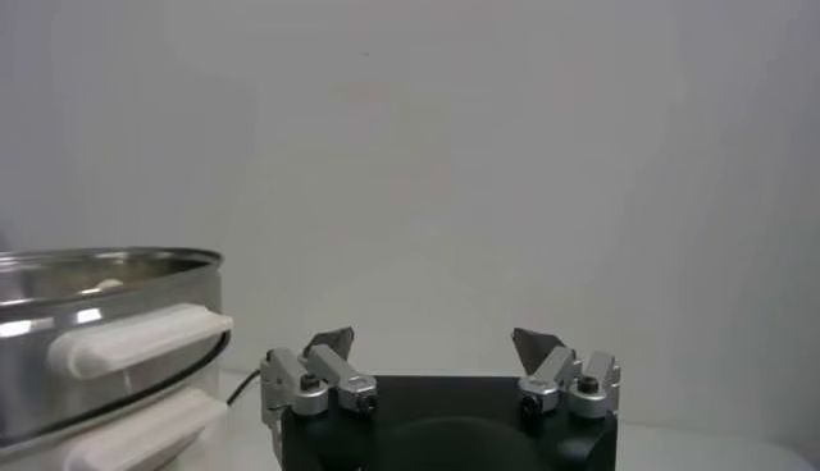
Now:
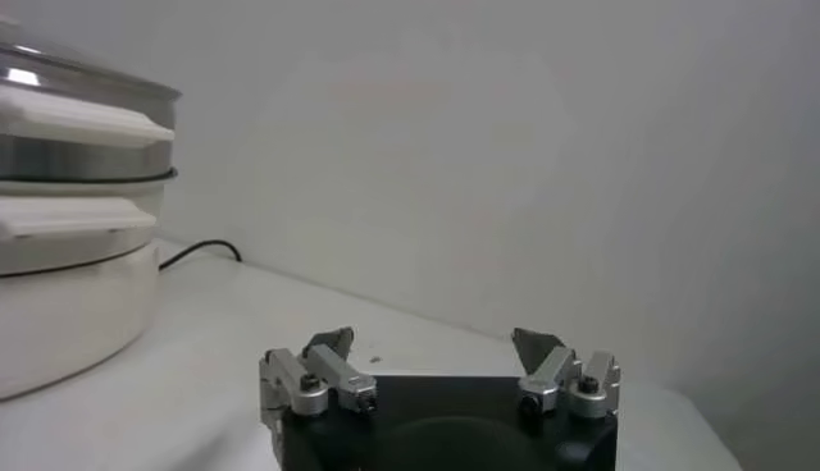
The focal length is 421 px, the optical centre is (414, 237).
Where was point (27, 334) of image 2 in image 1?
out of view
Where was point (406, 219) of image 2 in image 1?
[450, 311]
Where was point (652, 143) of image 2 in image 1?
[684, 194]
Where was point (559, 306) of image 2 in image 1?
[627, 373]
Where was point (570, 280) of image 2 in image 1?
[633, 345]
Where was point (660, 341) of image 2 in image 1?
[746, 392]
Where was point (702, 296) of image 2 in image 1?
[780, 338]
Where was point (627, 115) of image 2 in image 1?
[650, 172]
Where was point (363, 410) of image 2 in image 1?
on the gripper
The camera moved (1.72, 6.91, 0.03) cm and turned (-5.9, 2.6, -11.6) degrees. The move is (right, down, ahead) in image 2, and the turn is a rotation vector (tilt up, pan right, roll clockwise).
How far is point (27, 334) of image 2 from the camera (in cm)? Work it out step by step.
Same point in image 1: out of view, so can't triangulate
Depth ≈ 26.3 cm
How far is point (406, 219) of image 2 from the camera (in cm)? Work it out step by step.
Same point in image 1: (450, 311)
Lens distortion: small
Corrected for the turn = (450, 311) rotated by (5.9, -2.6, 11.6) degrees = (420, 271)
Shift in y = 271 - 219 = 52 px
Pixels from centre = 271 - 237 = 34 px
Depth = (focal length × move down - pixels from centre × move ahead) / shift = (421 × 6.91 - 34 × 0.03) / 52 = (2909.11 - 1.02) / 52 = 2908.09 / 52 = 55.9 cm
